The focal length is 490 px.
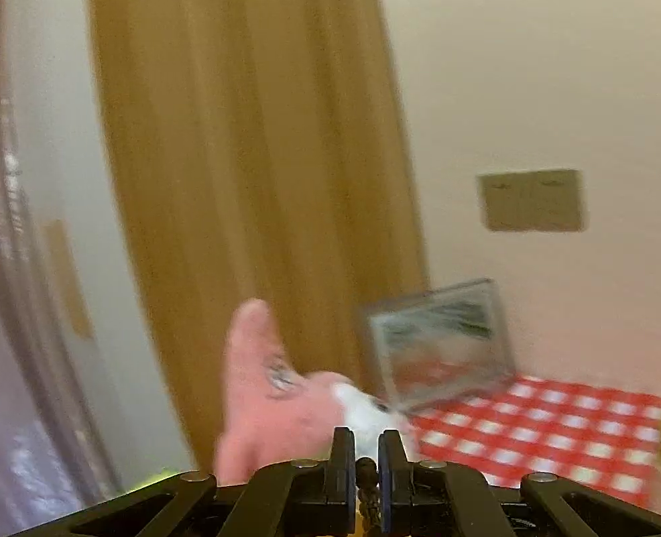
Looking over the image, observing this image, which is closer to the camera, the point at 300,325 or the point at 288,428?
the point at 288,428

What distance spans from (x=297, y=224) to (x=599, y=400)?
20.04 inches

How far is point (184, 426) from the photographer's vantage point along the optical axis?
1.935ft

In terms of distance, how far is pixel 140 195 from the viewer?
1.803ft

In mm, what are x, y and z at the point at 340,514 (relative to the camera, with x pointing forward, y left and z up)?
(84, -1, -45)

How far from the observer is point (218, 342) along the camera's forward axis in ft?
2.038

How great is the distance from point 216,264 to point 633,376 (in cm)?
61.5

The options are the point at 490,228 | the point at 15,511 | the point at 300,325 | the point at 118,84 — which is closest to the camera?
the point at 118,84

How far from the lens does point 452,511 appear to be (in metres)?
0.075

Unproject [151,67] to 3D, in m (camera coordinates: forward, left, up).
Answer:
(0.545, 0.216, 0.245)

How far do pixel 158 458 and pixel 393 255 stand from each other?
52.1 cm

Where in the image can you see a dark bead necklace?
(371,518)

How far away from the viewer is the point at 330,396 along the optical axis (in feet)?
1.968

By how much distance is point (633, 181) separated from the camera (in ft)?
1.897

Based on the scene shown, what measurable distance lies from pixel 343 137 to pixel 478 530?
2.392ft

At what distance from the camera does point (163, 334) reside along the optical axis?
573mm

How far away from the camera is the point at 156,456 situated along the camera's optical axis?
757mm

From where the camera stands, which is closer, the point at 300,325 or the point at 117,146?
the point at 117,146
